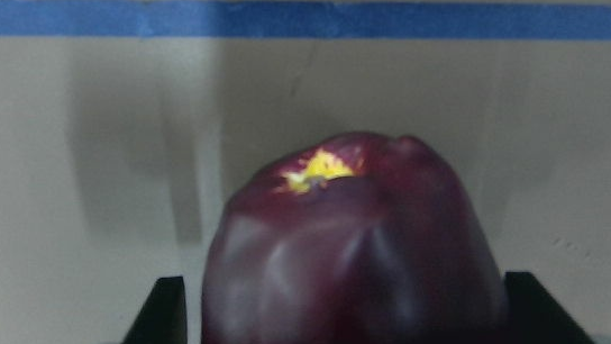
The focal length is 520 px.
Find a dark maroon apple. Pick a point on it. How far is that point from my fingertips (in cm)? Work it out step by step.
Where the fingertips would meet: at (341, 285), depth ≈ 16.0 cm
Dark maroon apple: at (350, 259), depth ≈ 10.7 cm
Ahead = object depth - fingertip depth = 10.7 - 16.0 = -5.3 cm
Right of the fingertips ≈ -0.2 cm
Down from the fingertips ≈ -2.5 cm
Straight-line distance = √(ahead² + right² + down²) = √((-5.3)² + (-0.2)² + (-2.5)²) = 5.9 cm
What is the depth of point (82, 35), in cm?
13.1
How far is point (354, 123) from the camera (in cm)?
14.6
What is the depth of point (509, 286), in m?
0.139
